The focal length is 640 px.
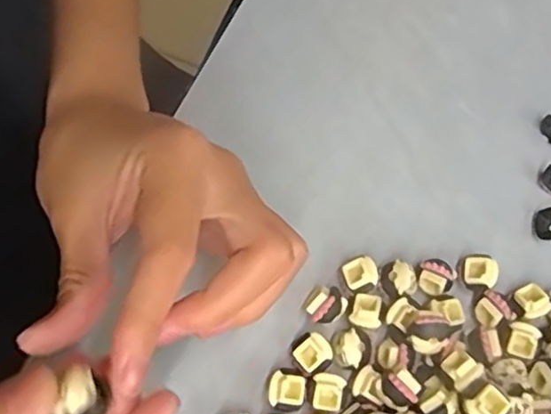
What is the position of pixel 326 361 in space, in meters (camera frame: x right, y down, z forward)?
(0.021, 0.063, 0.260)

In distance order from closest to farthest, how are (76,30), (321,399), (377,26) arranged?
(321,399), (76,30), (377,26)

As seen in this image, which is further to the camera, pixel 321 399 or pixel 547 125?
pixel 547 125

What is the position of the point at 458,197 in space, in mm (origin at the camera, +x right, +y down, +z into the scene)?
(86, -5, 294)

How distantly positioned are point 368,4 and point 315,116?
0.07 metres

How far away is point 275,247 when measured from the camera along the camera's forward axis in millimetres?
211

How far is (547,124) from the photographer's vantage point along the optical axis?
30.3 cm

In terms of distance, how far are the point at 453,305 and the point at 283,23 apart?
0.552 ft

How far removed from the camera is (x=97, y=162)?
0.23 metres

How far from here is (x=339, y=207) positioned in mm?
296

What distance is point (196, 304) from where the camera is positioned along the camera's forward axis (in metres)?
0.21

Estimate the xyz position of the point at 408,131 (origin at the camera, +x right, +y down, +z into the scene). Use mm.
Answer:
(65, -37, 307)

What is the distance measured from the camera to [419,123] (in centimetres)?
30.9

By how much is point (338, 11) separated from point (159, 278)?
0.20m

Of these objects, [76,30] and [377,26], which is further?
[377,26]

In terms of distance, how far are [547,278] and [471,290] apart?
0.04m

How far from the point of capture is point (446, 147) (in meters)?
0.30

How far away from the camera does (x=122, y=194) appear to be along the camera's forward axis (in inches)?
8.97

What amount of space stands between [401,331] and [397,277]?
2.3cm

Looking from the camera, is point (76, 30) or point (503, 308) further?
point (76, 30)

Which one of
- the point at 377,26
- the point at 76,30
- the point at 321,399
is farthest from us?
the point at 377,26

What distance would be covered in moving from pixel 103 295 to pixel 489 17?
9.40 inches

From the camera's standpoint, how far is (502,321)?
10.29 inches
